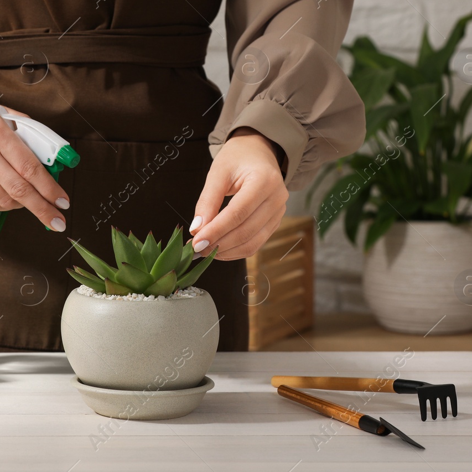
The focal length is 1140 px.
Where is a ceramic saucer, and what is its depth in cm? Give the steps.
Position in the image: (143, 400)
Edges: (83, 399), (200, 400)
Span in pixels = √((200 - 83)² + (400 - 399)²) = 117 px
Actual span ≈ 10.3 cm
Distance = focal length · actual span / span in pixels = 1140 · 10.3 / 117 = 100.4 cm
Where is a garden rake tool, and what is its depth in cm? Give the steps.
Position in the image: (379, 386)
Edges: (273, 375), (456, 399)
Span in pixels = √((456 - 273)² + (399 - 375)²) = 185 px
Actual span ≈ 17.3 cm
Distance = focal length · actual span / span in pixels = 1140 · 17.3 / 185 = 106.6 cm
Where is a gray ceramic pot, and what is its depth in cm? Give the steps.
Position in the image: (140, 341)
Edges: (63, 339), (217, 343)
Span in pixels = √((217 - 63)² + (343 - 339)²) = 154 px
Actual span ≈ 13.5 cm
Distance = focal length · actual span / span in pixels = 1140 · 13.5 / 154 = 99.9 cm
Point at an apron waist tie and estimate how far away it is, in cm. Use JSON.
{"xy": [81, 48], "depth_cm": 134.3}
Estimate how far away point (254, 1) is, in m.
1.365
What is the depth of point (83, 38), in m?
1.344
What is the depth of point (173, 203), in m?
1.374
